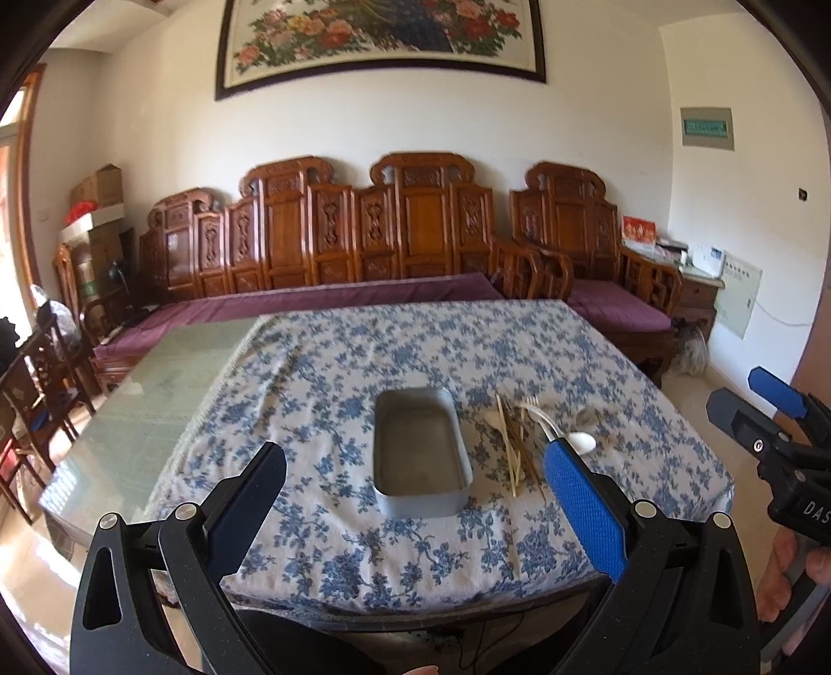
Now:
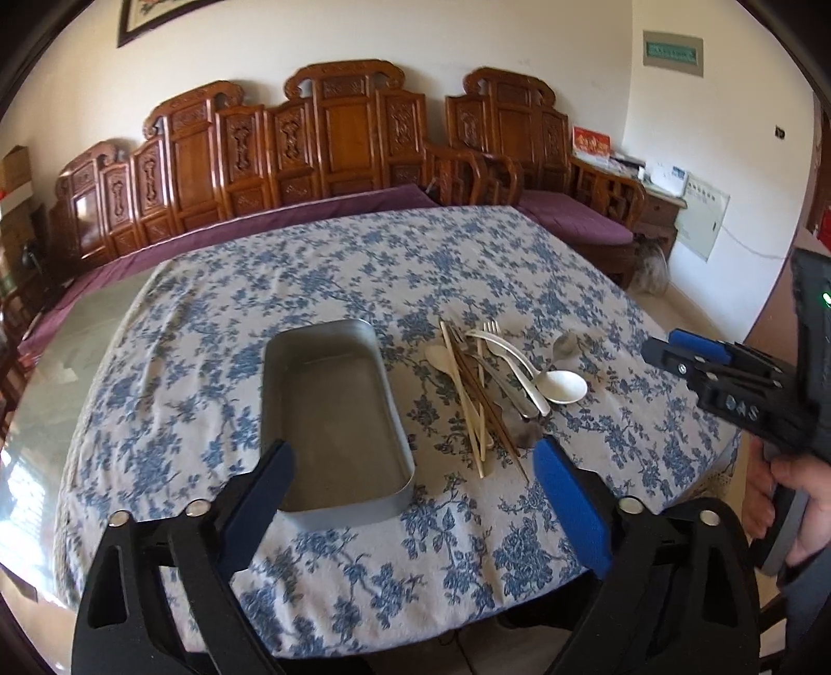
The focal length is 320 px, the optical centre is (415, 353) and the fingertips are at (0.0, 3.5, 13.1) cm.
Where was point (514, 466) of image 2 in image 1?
[537, 492]
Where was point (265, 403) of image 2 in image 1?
[373, 438]
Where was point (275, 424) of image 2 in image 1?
[377, 450]
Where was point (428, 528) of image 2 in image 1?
[475, 524]
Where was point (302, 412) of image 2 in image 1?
[394, 445]
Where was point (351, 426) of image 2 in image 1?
[429, 456]
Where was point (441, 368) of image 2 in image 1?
[494, 426]
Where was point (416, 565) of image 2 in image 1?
[464, 546]
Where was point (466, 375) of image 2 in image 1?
[511, 432]
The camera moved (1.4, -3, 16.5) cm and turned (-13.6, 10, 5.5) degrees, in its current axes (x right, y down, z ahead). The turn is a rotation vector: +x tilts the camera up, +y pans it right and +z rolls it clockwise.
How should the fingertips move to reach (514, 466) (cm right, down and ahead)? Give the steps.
Same point in image 1: (537, 492)
Lens distortion: too large to triangulate
Depth ≈ 28.5 cm
Right of the camera ≈ 9.6 cm
Down from the camera ≈ 11.0 cm
From the fingertips = (right, down, depth) − fingertips = (9.6, 11.0, 28.5) − (0.0, 3.5, 13.1) = (9.6, 7.5, 15.4) cm
Between the fingers? no
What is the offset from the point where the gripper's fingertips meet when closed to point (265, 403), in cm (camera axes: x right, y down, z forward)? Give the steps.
Same point in image 1: (373, 438)
Lens distortion: too large to triangulate
Depth ≈ 27.6 cm
Right of the camera ≈ -14.2 cm
Down from the camera ≈ 4.8 cm
From the fingertips = (right, down, depth) − fingertips = (-14.2, 4.8, 27.6) − (0.0, 3.5, 13.1) = (-14.2, 1.3, 14.5) cm
Between the fingers? no
